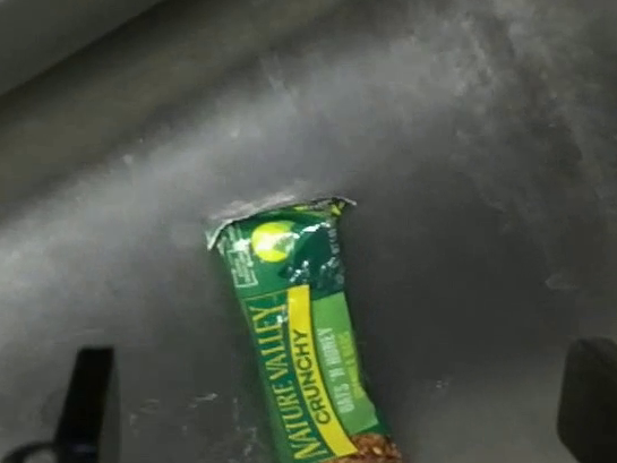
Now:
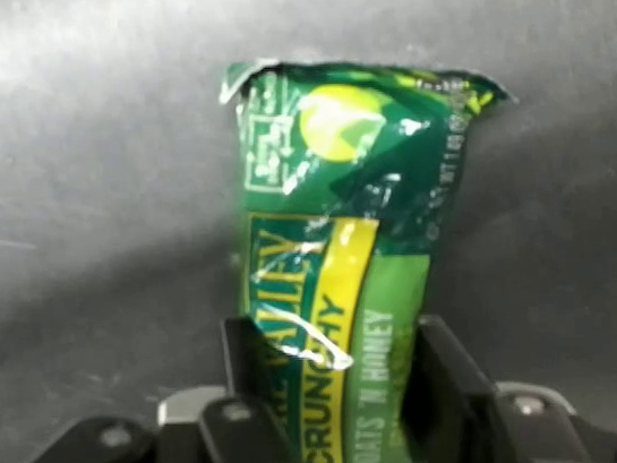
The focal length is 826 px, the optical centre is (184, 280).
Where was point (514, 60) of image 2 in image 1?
[352, 181]
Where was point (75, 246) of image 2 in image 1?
[131, 325]
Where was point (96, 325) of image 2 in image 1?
[151, 369]
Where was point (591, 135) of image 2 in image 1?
[403, 210]
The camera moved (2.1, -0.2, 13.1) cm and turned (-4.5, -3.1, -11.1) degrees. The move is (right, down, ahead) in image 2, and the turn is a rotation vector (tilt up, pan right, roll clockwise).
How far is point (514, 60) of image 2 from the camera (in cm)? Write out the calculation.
Match in image 1: (352, 181)
Lens distortion: small
Without the rotation = (352, 181) rotated by (4.5, 3.1, 11.1) degrees = (424, 153)
Shift in y = 153 - 60 = 93 px
Pixels from centre = 153 - 280 = -127 px
Depth = (focal length * move down - pixels from centre * move ahead) / shift = (826 * (-0.2) - (-127) * 13.1) / 93 = (-165.2 - (-1663.7)) / 93 = 1498.5 / 93 = 16.1 cm
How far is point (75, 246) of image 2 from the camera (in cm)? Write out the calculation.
Match in image 1: (131, 325)
Lens distortion: small
Without the rotation = (131, 325) rotated by (4.5, 3.1, 11.1) degrees = (174, 254)
Shift in x = 174 - 75 = 99 px
Pixels from centre = 174 - 184 = -10 px
Depth = (focal length * move right - pixels from centre * move ahead) / shift = (826 * 2.1 - (-10) * 13.1) / 99 = (1734.6 - (-131)) / 99 = 1865.6 / 99 = 18.8 cm
